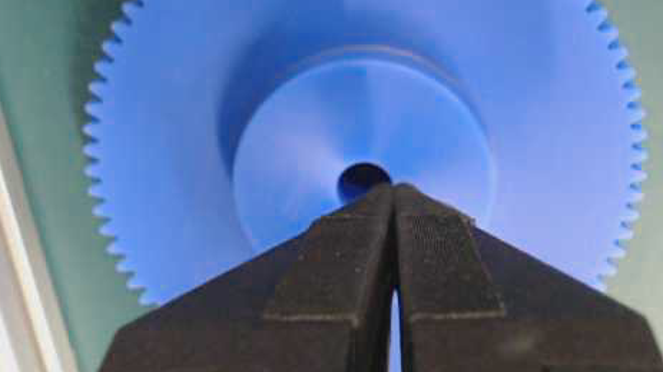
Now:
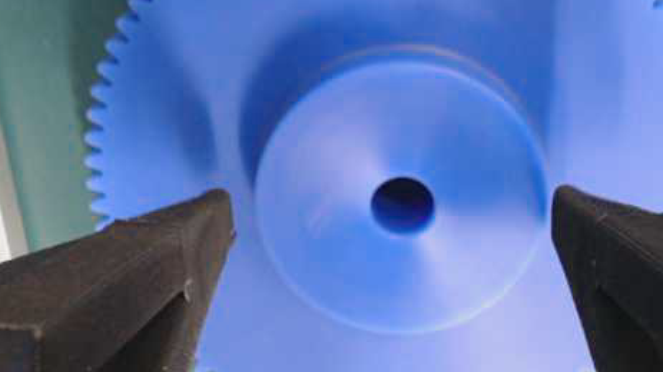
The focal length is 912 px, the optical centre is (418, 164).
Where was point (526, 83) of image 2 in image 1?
[468, 72]
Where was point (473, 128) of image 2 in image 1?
[421, 114]
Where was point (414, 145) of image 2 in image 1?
[370, 132]
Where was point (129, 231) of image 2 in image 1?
moved
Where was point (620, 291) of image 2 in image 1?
on the gripper
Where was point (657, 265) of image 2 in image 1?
on the gripper
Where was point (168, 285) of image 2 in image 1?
on the gripper
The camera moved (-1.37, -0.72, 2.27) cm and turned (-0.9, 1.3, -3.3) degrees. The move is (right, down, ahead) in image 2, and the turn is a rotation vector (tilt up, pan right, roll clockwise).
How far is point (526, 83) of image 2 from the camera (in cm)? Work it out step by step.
In image 1: (468, 72)
Lens distortion: small
Corrected for the turn = (468, 72) rotated by (0.9, -1.3, 3.3) degrees = (453, 60)
Parallax in x = 453 - 526 = -73 px
Pixels from centre = 453 - 418 = 35 px
Depth = (focal length * move right - pixels from centre * move ahead) / parallax = (912 * (-1.37) - 35 * 2.27) / (-73) = (-1249.44 - 79.45) / (-73) = -1328.89 / (-73) = 18.2 cm
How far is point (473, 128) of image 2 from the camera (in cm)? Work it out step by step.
In image 1: (421, 114)
Lens distortion: small
Corrected for the turn = (421, 114) rotated by (0.9, -1.3, 3.3) degrees = (404, 99)
Parallax in x = 404 - 473 = -69 px
Pixels from centre = 404 - 418 = -14 px
Depth = (focal length * move right - pixels from centre * move ahead) / parallax = (912 * (-1.37) - (-14) * 2.27) / (-69) = (-1249.44 - (-31.78)) / (-69) = -1217.66 / (-69) = 17.6 cm
